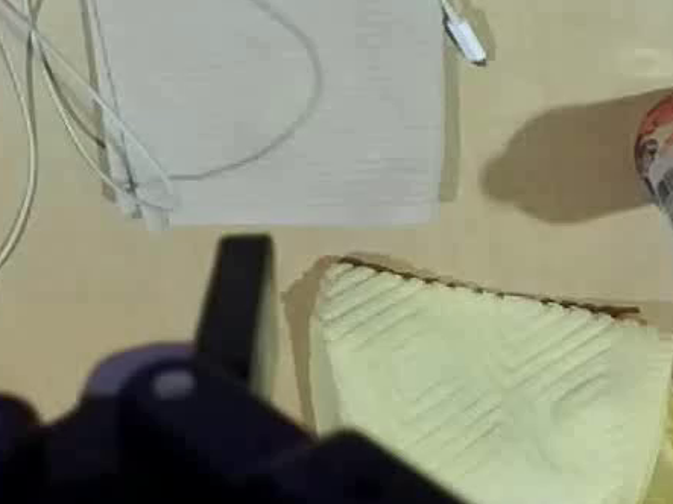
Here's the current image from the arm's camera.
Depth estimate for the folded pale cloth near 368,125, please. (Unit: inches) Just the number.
24
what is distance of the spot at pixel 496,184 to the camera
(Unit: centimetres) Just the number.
62
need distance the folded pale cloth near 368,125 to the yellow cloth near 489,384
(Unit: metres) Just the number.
0.17
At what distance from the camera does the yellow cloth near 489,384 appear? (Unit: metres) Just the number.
0.64
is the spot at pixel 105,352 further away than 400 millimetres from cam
yes
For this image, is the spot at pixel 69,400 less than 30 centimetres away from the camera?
no
